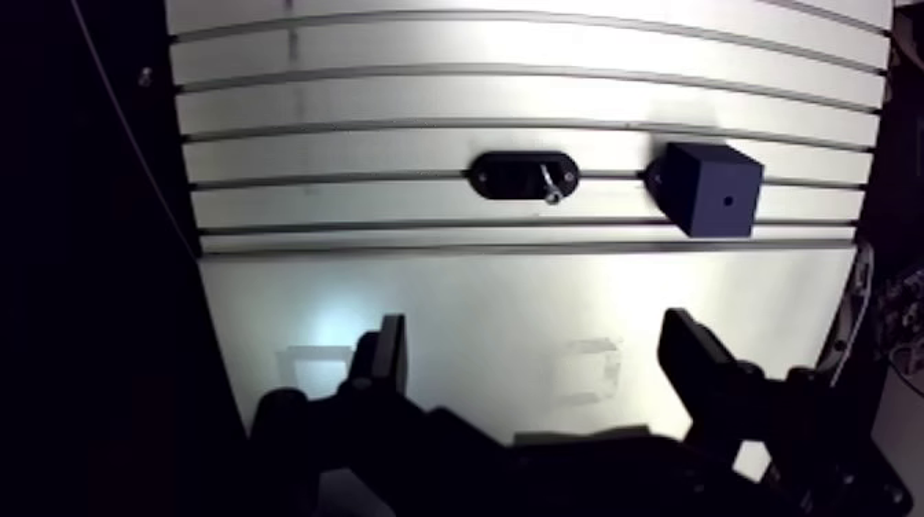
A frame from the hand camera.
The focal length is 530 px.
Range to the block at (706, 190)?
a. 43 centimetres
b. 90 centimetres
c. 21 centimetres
a
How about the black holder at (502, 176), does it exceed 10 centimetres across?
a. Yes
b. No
b
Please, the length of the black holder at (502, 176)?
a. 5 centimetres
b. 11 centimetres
b
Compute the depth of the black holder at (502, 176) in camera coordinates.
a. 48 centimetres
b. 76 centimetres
a
